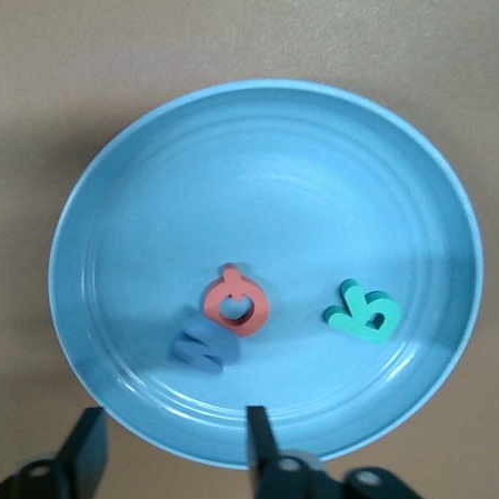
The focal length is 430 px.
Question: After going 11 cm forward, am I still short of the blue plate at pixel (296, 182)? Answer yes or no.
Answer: no

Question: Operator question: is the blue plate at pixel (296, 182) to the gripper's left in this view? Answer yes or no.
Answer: no

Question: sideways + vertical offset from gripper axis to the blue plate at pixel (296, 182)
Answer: 5.3 cm to the right, then 9.4 cm up

